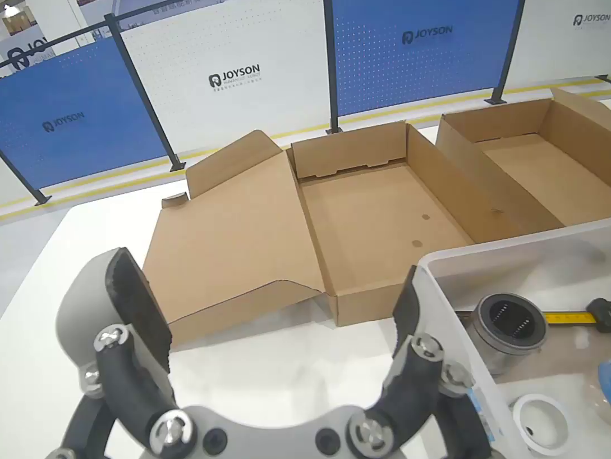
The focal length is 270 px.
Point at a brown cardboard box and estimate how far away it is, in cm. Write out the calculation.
Position in the image: (272, 228)
Endpoints: (150, 245), (493, 205)
Size in pixels = √((493 - 150)² + (245 - 205)²) = 345 px
Physical size ≈ 49.5 cm
Depth = focal length · physical size / size in pixels = 270 · 49.5 / 345 = 38.7 cm
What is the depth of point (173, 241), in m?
0.442
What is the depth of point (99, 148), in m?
2.385
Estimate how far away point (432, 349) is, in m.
0.081
